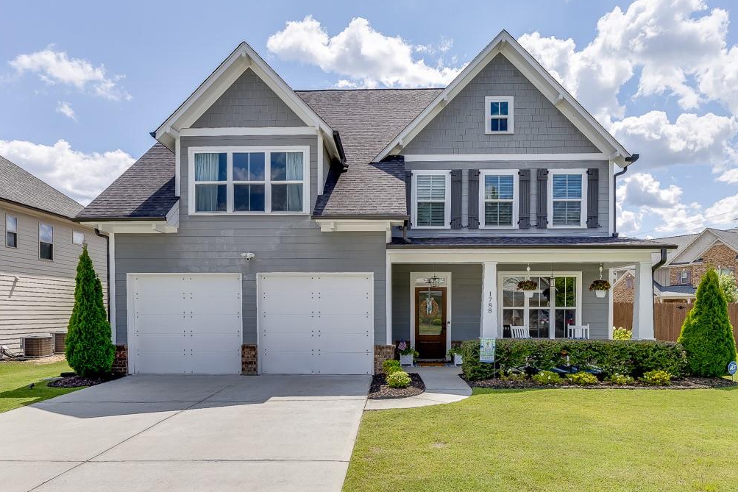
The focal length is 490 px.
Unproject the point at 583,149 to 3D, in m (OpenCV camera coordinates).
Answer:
(5.73, -2.58, 13.05)

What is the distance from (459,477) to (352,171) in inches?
347

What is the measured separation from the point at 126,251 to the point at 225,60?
196 inches

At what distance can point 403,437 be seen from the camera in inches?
256

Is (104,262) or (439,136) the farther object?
(104,262)

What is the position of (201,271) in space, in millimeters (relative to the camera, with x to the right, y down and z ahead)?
(-3911, 582, 11341)

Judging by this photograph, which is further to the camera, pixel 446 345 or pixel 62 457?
pixel 446 345

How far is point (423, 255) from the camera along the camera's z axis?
38.2ft

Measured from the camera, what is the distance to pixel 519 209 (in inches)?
515

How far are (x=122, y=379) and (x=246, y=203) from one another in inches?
192

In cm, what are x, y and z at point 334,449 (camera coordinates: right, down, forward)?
(-44, 257, 613)

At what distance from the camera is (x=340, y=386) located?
10092 mm

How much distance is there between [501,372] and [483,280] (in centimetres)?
217

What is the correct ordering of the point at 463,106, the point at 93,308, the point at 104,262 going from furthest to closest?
the point at 104,262
the point at 463,106
the point at 93,308

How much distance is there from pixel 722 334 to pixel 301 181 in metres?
9.94

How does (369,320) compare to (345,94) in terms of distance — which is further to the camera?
(345,94)

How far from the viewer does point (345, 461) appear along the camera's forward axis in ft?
18.7

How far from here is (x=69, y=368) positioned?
13.3 metres

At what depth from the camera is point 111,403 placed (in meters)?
8.84

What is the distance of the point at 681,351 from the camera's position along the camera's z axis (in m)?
10.8

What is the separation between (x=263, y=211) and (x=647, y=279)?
29.9ft

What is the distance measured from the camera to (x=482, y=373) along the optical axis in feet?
34.7

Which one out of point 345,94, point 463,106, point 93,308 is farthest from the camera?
point 345,94
